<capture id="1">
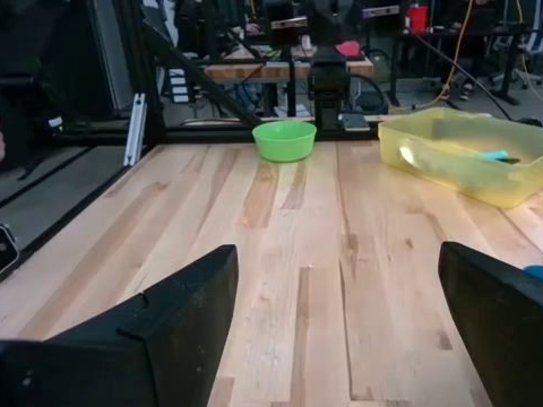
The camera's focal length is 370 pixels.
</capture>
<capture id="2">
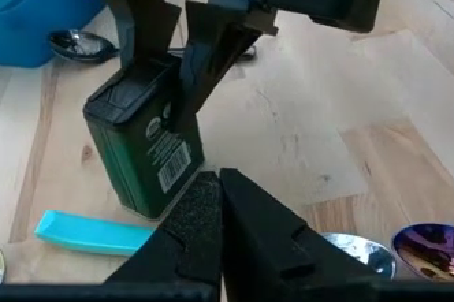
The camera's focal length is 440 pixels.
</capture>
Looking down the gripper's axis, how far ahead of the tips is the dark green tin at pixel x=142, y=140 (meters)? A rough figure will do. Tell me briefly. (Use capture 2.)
Approx. 0.11 metres.
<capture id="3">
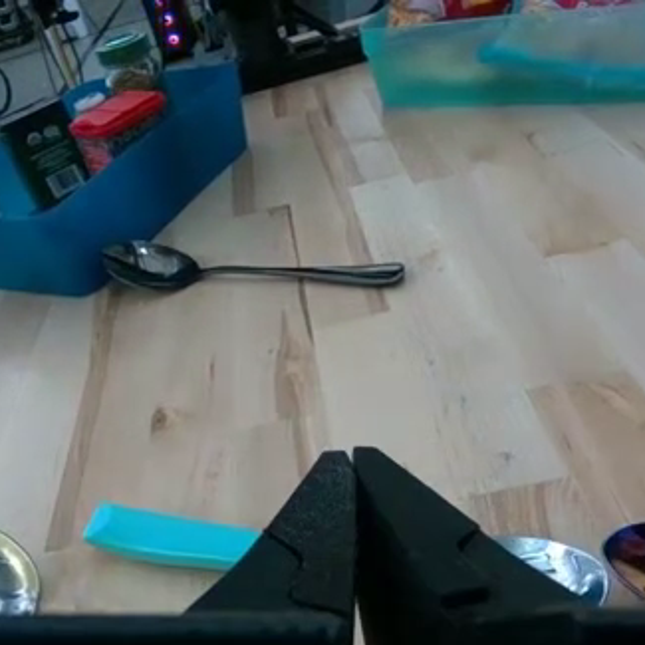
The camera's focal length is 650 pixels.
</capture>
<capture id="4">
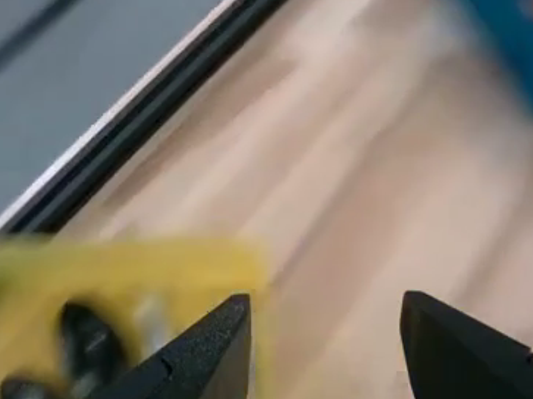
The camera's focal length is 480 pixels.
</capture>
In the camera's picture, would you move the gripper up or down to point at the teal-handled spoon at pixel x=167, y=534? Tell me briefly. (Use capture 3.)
Looks like down.
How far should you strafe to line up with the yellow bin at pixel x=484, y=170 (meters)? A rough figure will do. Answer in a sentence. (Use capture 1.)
It comes to 0.22 metres to the right.
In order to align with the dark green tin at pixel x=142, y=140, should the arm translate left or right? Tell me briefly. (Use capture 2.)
Confirmed: left.
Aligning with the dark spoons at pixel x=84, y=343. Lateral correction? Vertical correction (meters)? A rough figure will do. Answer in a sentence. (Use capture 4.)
0.12 metres to the left and 0.10 metres down should do it.
